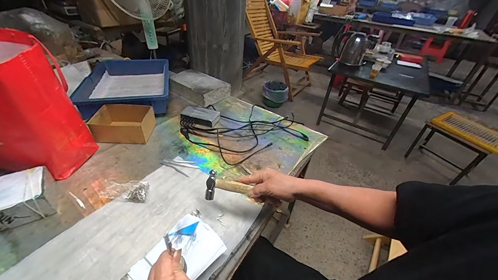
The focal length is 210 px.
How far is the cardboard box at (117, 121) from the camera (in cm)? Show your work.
Edges: (86, 122), (155, 125)
Real span ~ 21.6 cm
Apparent span = sqrt((155 - 86)**2 + (125 - 122)**2) = 69 px
Depth = focal length * real span / apparent span = 210 * 21.6 / 69 = 65.7 cm
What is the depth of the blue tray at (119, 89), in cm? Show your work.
Edges: (69, 96), (168, 89)
Real span ~ 39.5 cm
Apparent span = sqrt((168 - 69)**2 + (96 - 89)**2) = 99 px
Depth = focal length * real span / apparent span = 210 * 39.5 / 99 = 83.8 cm
